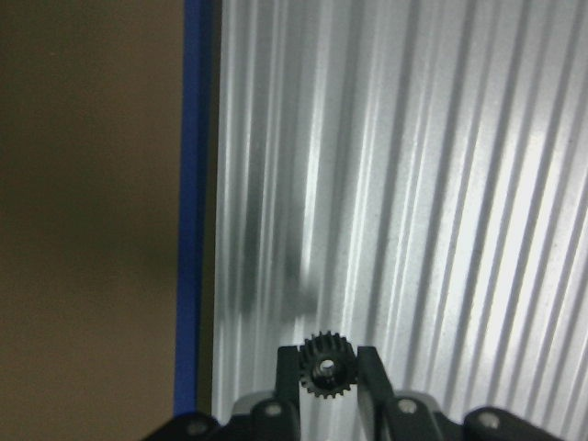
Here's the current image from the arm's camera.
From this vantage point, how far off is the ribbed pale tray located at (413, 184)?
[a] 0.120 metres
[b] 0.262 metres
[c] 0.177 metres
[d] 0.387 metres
[c]
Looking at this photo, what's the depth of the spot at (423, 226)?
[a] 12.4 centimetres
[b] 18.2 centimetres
[b]
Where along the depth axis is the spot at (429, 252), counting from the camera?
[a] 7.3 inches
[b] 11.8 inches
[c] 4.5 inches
[a]
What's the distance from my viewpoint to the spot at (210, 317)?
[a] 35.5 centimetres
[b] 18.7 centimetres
[b]
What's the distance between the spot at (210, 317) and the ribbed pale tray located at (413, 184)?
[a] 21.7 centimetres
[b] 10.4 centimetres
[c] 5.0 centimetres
[b]
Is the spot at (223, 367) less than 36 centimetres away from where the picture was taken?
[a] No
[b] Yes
[b]
